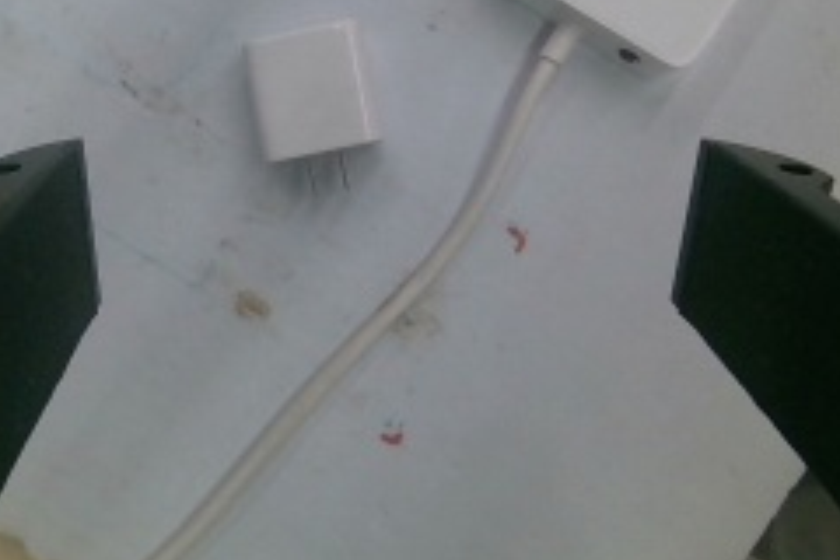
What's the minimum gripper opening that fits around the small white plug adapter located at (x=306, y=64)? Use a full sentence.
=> The small white plug adapter located at (x=306, y=64) measures 4.4 cm across.
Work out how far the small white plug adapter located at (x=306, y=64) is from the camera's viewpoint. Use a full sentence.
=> From the lens, the small white plug adapter located at (x=306, y=64) is about 28.7 cm away.
